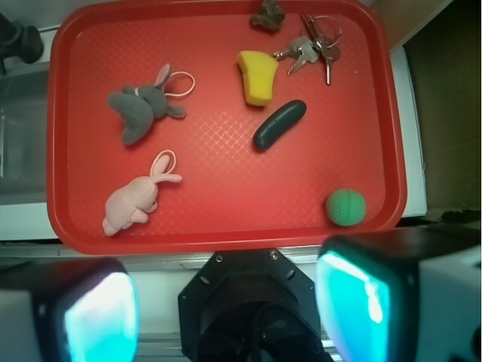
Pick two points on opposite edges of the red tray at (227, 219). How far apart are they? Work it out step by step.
True size: about 39.7 cm
Edges: (48, 130), (398, 117)
Apparent size = sqrt((398 - 48)^2 + (130 - 117)^2) = 350 px
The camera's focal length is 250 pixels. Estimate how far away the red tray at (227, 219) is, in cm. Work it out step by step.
Distance = focal length * true size / apparent size = 250 * 39.7 / 350 = 28.4 cm
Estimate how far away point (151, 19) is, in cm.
28.8
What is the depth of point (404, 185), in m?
0.272
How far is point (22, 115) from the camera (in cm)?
28.7
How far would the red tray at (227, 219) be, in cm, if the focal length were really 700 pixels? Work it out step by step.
Distance = focal length * true size / apparent size = 700 * 39.7 / 350 = 79.4 cm
